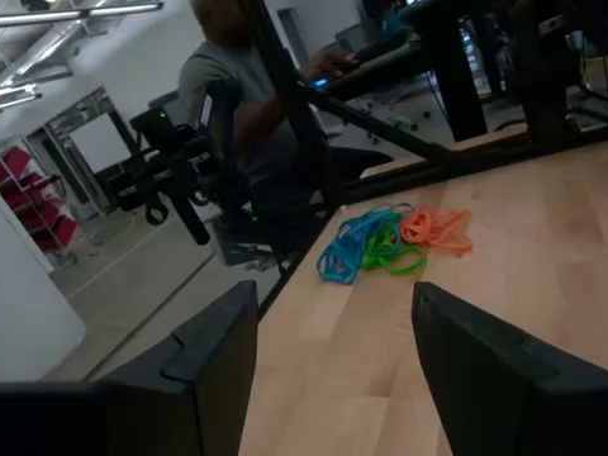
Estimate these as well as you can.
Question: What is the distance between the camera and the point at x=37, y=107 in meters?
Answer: The point at x=37, y=107 sits about 4.58 metres away.

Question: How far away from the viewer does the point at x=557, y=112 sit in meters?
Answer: The point at x=557, y=112 sits about 0.58 metres away.

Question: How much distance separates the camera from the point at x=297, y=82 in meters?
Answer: 0.71 metres, roughly.

